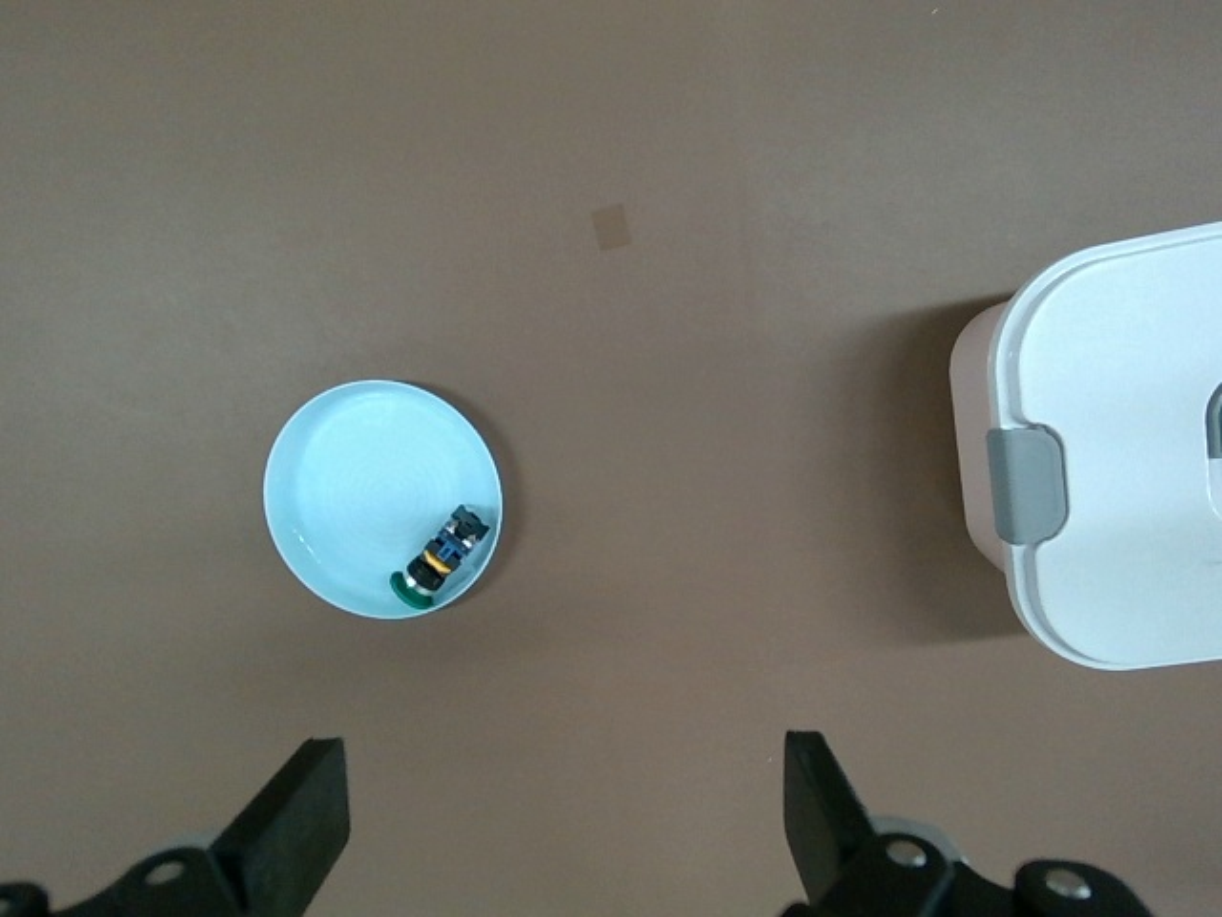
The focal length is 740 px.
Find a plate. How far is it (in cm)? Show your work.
Pixel: (354, 490)
Opposite edges: (295, 412), (471, 588)
Size in the image = sqrt((471 - 295)^2 + (588 - 412)^2) = 249 px
Actual size ≈ 18.8 cm
Distance = focal length * actual size / size in the image = 740 * 18.8 / 249 = 55.9 cm
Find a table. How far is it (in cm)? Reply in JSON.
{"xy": [564, 820], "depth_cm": 61.2}
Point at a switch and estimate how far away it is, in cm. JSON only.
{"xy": [438, 556], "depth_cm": 54.4}
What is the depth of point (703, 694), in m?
0.589
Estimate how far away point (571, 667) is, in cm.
59.1
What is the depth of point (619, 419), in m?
0.559
